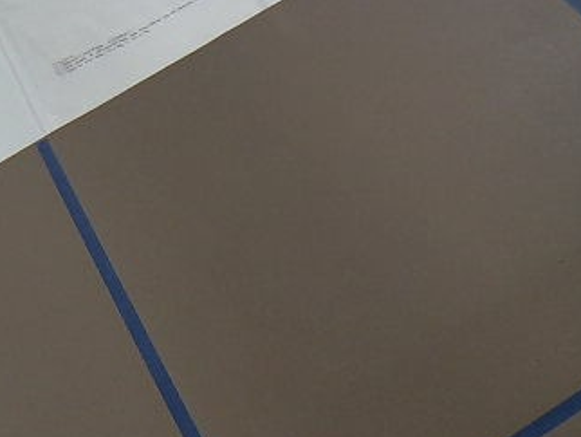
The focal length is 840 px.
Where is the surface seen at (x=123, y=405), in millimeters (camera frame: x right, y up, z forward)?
(-109, -122, 549)

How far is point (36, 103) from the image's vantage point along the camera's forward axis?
85.1 cm

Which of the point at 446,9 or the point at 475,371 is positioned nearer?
the point at 475,371

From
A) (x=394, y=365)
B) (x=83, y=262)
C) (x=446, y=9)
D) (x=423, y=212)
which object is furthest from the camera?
(x=446, y=9)

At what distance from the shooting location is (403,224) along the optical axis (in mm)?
571

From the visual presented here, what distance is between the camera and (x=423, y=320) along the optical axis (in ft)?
1.747

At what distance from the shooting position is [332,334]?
54.2 centimetres

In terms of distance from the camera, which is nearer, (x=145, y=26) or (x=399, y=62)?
(x=399, y=62)

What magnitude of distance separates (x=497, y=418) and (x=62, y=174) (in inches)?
14.73

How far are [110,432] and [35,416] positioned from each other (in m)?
0.056

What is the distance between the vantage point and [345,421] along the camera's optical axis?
511 millimetres

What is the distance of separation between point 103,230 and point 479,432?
306 mm

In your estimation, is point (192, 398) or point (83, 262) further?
point (83, 262)

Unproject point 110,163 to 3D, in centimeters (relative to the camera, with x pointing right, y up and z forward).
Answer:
(-13.7, 4.2, 65.4)

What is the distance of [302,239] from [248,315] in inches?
2.58

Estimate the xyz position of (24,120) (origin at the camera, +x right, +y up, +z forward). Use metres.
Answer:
(-0.260, 0.095, 0.845)

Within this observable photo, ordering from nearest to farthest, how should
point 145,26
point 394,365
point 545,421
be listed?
point 545,421 < point 394,365 < point 145,26

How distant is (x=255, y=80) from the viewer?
2.179ft

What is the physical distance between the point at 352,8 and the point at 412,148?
5.83 inches

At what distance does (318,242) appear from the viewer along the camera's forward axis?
57.8 centimetres

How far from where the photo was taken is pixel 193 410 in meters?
0.537

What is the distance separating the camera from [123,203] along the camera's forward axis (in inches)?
24.86

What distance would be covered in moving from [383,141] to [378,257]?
3.71 inches
